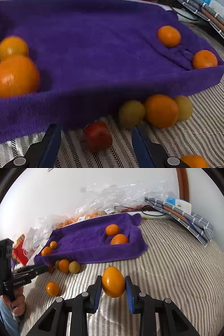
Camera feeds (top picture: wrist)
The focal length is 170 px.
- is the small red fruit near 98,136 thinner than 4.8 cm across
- yes
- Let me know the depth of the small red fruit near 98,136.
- 12 cm
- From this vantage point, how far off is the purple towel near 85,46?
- 22 cm
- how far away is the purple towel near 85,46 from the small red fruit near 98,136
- 13 cm
